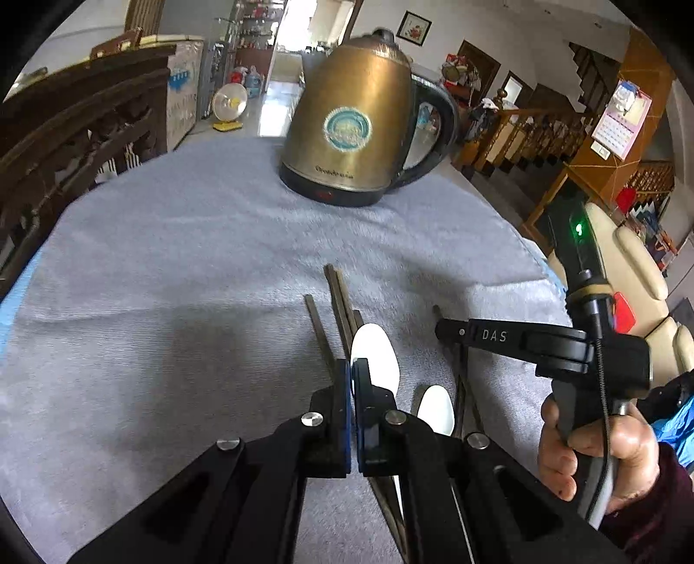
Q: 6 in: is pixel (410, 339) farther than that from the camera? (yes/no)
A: yes
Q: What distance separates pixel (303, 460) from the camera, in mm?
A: 63 mm
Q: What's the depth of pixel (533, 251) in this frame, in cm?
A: 45.6 cm
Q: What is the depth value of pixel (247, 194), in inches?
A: 11.5 in
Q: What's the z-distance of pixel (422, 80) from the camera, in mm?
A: 235 mm
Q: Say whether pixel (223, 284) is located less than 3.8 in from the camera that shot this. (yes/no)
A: no
